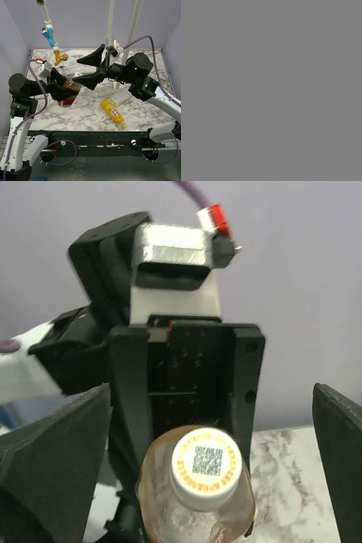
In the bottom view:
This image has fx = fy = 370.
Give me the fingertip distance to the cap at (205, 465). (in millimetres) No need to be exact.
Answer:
29 millimetres
